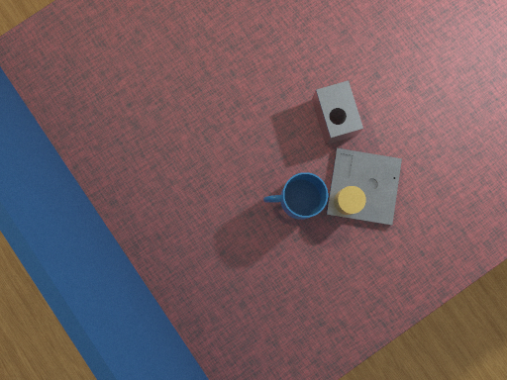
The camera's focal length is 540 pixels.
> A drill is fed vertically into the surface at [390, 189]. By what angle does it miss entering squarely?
0 degrees.
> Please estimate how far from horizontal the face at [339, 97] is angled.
0 degrees.
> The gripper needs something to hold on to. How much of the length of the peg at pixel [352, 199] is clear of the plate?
2 inches.
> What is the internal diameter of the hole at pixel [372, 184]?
1 inch.
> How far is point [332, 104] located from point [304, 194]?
8 inches.
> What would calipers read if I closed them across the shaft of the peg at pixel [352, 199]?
2 inches.
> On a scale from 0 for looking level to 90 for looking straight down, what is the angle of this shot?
85 degrees.
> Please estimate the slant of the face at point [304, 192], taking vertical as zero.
90 degrees.
